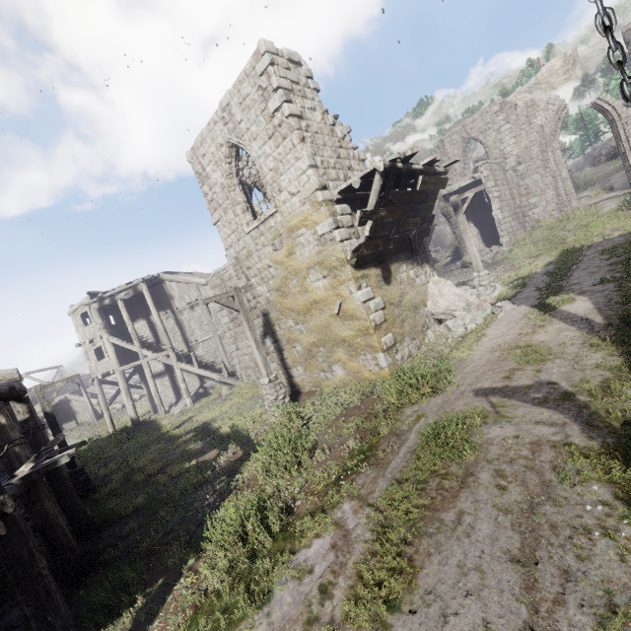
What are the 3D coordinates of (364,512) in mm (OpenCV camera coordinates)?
(778, 3137, 5031)

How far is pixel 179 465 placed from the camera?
11.3 m

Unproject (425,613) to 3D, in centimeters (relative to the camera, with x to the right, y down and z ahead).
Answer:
(116, 314, 332)

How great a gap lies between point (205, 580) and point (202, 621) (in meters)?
1.25

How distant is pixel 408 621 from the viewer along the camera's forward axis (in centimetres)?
332

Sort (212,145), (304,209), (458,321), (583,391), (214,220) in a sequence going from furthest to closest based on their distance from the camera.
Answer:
1. (214,220)
2. (212,145)
3. (458,321)
4. (304,209)
5. (583,391)

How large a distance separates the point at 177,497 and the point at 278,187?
10.2 meters

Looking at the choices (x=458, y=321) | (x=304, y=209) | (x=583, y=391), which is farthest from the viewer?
(x=458, y=321)

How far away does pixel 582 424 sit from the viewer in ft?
16.1

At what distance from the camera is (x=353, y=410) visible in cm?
928

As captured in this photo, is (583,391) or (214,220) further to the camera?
(214,220)

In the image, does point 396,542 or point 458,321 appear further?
point 458,321

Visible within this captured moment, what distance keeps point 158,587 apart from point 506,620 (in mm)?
6033

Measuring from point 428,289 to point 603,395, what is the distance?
8.50m

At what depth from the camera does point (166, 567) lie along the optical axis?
6.39 m

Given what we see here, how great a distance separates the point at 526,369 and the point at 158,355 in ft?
74.3

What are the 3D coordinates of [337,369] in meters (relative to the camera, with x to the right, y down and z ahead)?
(0.82, 1.98, 11.64)

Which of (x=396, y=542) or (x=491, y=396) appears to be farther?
(x=491, y=396)

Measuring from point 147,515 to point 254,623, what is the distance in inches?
257

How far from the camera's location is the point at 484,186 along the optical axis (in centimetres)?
1296

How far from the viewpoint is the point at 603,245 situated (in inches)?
534

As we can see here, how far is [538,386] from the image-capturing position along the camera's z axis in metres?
6.33

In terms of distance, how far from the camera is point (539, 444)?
4898 mm
